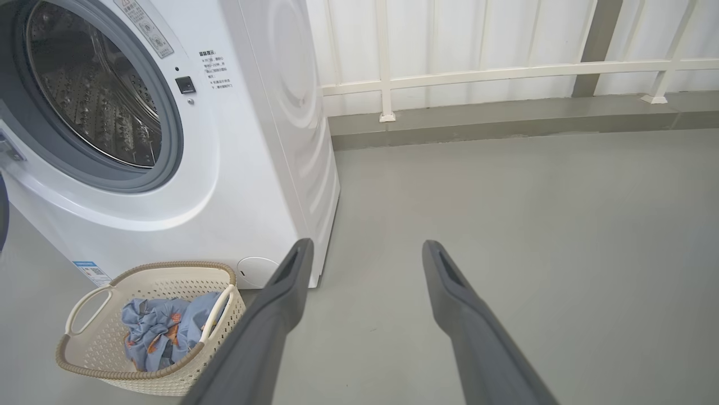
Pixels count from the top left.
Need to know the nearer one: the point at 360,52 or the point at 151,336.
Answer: The point at 151,336
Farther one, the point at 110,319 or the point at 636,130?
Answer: The point at 636,130
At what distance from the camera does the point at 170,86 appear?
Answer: 39.0 cm
